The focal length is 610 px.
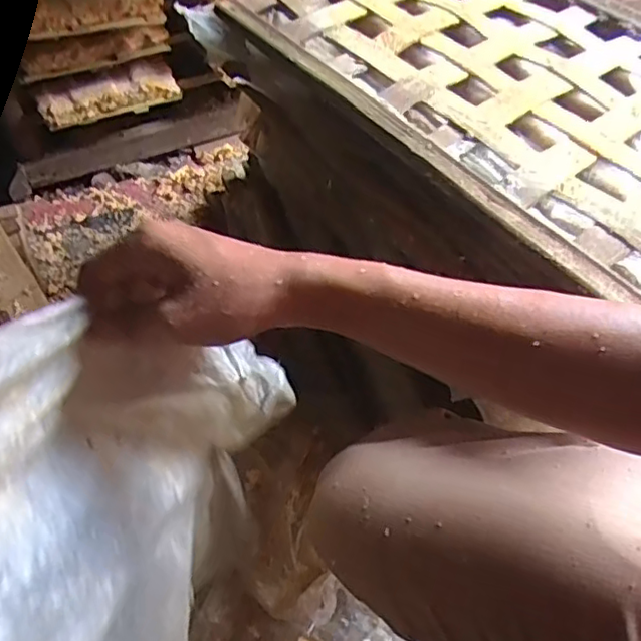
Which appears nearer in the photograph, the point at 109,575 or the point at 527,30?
the point at 109,575

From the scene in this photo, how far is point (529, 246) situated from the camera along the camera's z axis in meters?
0.438

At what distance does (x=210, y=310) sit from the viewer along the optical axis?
0.330 m

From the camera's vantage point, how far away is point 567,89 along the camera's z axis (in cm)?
55.4

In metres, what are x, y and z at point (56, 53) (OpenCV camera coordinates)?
(-0.444, -0.449, 1.030)

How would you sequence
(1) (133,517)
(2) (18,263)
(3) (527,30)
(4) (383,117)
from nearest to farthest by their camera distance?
(1) (133,517) → (4) (383,117) → (3) (527,30) → (2) (18,263)

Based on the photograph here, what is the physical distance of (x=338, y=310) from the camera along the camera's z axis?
341mm

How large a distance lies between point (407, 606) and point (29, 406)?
273 millimetres

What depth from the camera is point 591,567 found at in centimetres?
37.8

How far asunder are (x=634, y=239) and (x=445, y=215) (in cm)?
13.7

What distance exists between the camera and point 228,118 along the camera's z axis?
1.271 meters

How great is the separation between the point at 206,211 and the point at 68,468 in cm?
82.4

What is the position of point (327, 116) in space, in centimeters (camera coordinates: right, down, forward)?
(0.6, -18.8, 56.3)

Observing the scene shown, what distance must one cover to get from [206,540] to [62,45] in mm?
884

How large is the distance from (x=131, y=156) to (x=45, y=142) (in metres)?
0.156

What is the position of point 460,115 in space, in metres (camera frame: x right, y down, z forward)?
(0.123, -0.180, 0.536)

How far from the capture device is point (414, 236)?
514 mm

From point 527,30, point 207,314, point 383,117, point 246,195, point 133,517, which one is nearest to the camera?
point 207,314

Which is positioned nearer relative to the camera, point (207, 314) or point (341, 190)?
point (207, 314)

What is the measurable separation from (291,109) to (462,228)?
0.709ft

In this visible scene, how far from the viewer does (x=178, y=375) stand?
401 millimetres

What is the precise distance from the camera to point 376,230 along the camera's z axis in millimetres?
535

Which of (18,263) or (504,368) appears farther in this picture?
(18,263)
